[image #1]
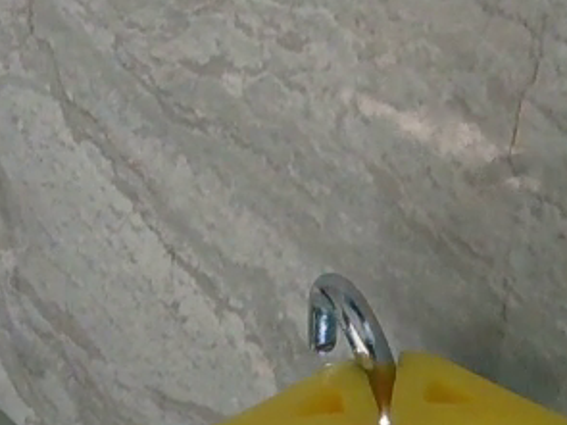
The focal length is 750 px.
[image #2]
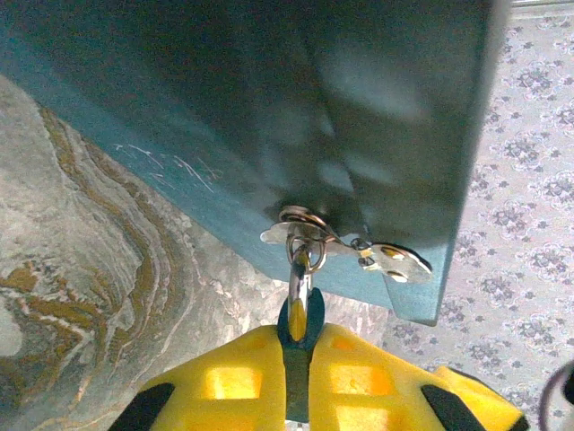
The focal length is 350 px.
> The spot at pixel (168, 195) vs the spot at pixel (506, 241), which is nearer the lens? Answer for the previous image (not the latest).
the spot at pixel (506, 241)
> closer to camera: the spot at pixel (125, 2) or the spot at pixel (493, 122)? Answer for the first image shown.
the spot at pixel (493, 122)
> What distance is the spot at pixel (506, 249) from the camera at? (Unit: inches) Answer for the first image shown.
4.2 inches
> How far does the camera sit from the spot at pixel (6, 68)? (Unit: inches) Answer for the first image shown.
7.0 inches
